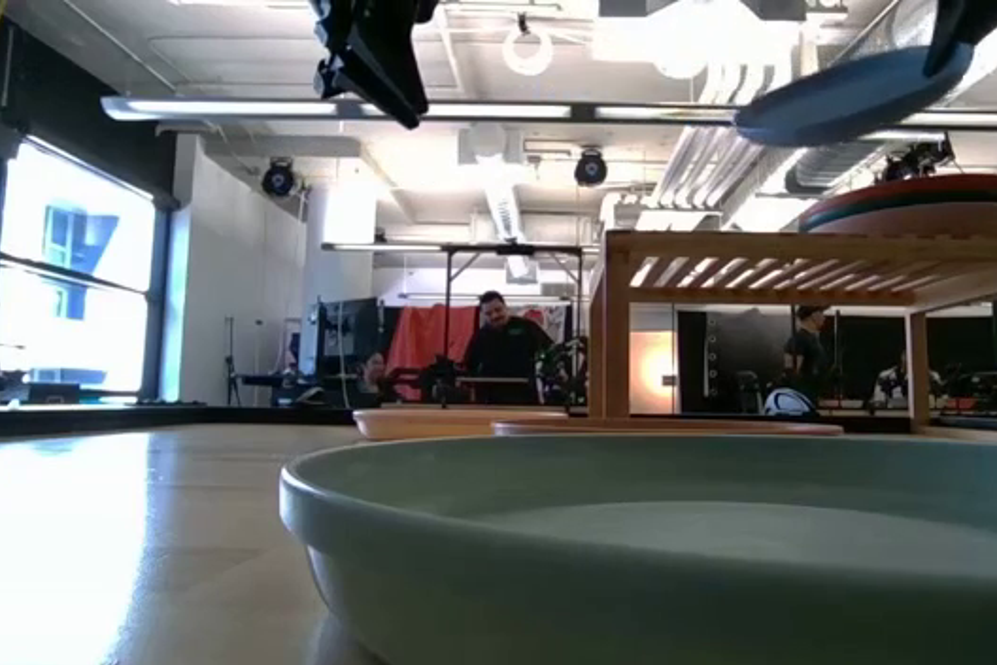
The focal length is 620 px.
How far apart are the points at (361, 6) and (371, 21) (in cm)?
2.5
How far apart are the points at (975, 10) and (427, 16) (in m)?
0.47
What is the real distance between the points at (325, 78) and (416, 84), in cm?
10.1
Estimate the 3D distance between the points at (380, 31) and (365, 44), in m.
0.02
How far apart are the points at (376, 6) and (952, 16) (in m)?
0.48
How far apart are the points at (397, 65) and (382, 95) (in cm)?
3.8
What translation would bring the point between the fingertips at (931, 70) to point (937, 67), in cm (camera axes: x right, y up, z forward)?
0.0, -0.1, -0.9
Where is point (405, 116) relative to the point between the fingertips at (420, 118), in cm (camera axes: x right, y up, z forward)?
-1.4, 0.3, 0.5
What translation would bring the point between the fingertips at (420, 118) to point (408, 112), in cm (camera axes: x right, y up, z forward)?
-1.1, 0.7, 0.7
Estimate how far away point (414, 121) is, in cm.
52.6
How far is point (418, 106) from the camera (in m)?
0.50
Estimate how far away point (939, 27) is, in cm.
54.1
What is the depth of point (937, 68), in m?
0.55
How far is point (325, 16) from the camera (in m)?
0.48
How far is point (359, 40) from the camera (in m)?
0.47
